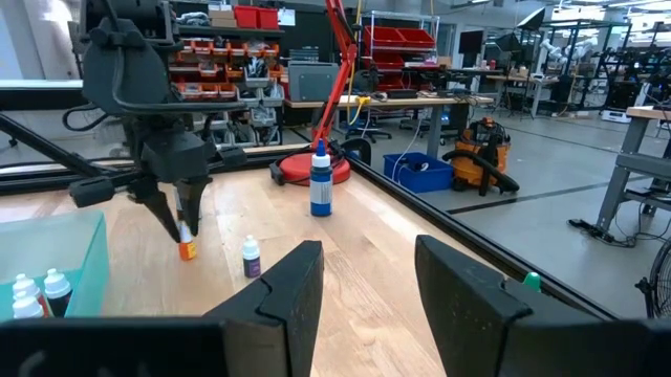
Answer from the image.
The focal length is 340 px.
1. If the camera image were accidentally flipped horizontally twice, which side of the gripper would the small bottle at column 57, row 284 be on, left or right?
left
2. Interpolating halfway from the green cap at column 535, row 275 toward the round cap at column 24, row 286, is the new point to the left or right of where you started?
left
3. If a robot that mixes up left and right were told to grab the one on the right in this view, which of the green cap at column 535, row 275 or the round cap at column 24, row 286 would it grab?
the round cap
4. If a photographer sorted just the small bottle at column 57, row 284 and the green cap at column 535, row 275 into near and far layers, would the small bottle at column 57, row 284 go in the foreground or the background?
the background
5. If a tool sits on the left side of the small bottle at column 57, row 284 in the camera's view and pushes it sideways, will the small bottle at column 57, row 284 move away from the gripper?
no
